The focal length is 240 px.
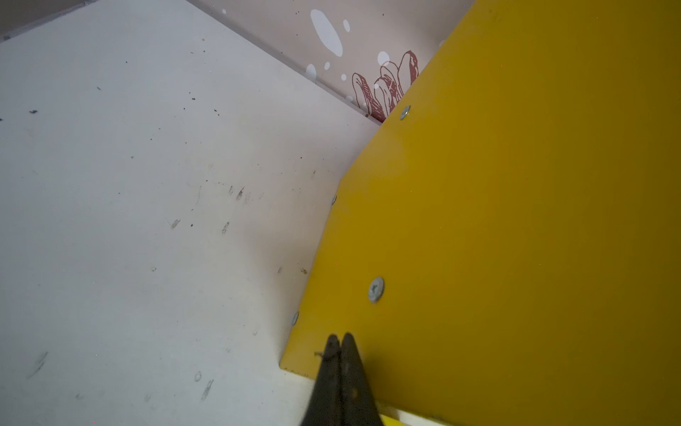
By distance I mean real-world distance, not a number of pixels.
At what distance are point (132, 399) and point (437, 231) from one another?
0.700 feet

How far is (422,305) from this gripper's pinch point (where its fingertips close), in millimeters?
38

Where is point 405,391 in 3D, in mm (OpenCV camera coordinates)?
(20, 51, 71)

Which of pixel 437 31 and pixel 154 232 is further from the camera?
pixel 437 31

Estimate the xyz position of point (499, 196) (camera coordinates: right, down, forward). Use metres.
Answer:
(0.049, -0.003, 0.073)

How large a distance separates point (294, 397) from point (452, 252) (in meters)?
0.19

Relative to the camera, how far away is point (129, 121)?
230 millimetres

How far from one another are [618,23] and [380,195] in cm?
11.0

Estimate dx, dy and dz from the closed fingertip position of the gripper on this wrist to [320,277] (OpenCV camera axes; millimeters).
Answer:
(-14, 2, 100)

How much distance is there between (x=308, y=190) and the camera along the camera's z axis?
282 mm

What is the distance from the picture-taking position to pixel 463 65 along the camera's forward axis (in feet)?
0.44

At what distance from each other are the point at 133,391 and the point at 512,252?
0.748 ft

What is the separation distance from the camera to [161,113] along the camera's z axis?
9.69 inches

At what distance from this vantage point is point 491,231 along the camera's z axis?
0.230 ft

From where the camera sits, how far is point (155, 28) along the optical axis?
288 mm

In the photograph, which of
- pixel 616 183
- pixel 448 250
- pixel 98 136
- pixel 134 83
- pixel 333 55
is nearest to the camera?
pixel 616 183

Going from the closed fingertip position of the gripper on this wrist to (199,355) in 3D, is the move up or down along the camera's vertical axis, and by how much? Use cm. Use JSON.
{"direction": "down", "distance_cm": 5.2}

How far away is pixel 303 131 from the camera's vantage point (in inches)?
12.54

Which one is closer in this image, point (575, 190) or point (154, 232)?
point (575, 190)

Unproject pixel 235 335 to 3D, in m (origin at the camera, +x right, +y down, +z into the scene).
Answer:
(-0.084, 0.096, 0.193)

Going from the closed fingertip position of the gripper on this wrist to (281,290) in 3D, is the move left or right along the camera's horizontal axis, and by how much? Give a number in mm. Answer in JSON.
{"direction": "left", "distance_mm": 53}

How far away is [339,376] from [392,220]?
0.07m

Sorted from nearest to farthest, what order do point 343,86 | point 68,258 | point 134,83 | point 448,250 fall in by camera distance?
point 448,250
point 68,258
point 134,83
point 343,86

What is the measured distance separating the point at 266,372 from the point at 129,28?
37.2 centimetres

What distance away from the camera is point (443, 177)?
0.10 m

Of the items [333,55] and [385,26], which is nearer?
[385,26]

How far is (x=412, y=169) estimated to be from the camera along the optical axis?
130mm
